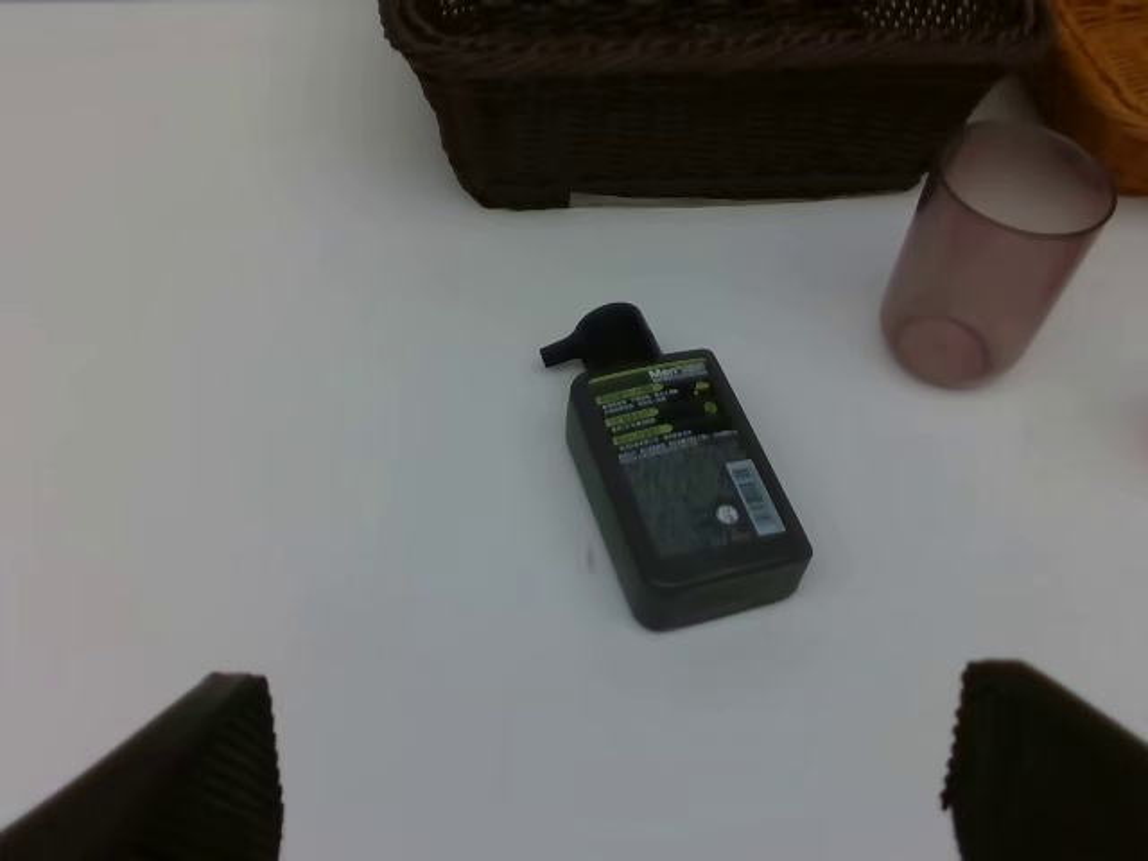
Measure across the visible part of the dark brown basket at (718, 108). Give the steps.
Real size ≈ 24.6 cm
Edges: (429, 104), (976, 104)
Size in the image = 976 − 429 = 547 px
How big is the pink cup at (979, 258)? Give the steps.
Real size ≈ 11.3 cm
Edges: (907, 373), (1059, 134)
Size in the image = √((1059 − 907)² + (373 − 134)²) = 283 px
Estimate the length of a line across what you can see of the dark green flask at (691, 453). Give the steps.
Real size ≈ 6.7 cm
Edges: (587, 495), (752, 429)
Size in the image = √((752 − 587)² + (495 − 429)²) = 178 px
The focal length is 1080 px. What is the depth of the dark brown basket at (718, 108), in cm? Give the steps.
Distance from the camera = focal length × real size / size in the image = 1080 × 24.6 / 547 = 48.6 cm
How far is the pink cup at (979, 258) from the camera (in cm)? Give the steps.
Distance from the camera = focal length × real size / size in the image = 1080 × 11.3 / 283 = 43.1 cm
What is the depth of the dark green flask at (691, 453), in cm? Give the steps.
Distance from the camera = focal length × real size / size in the image = 1080 × 6.7 / 178 = 40.7 cm
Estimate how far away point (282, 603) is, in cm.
39.8
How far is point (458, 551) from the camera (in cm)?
41.6
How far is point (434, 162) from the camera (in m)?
0.556
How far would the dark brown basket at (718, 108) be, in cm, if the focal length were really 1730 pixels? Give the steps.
Distance from the camera = focal length × real size / size in the image = 1730 × 24.6 / 547 = 77.8 cm
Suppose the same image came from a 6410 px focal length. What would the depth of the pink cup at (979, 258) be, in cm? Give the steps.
Distance from the camera = focal length × real size / size in the image = 6410 × 11.3 / 283 = 255.9 cm
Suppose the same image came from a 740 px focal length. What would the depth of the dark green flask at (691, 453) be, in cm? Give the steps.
Distance from the camera = focal length × real size / size in the image = 740 × 6.7 / 178 = 27.9 cm
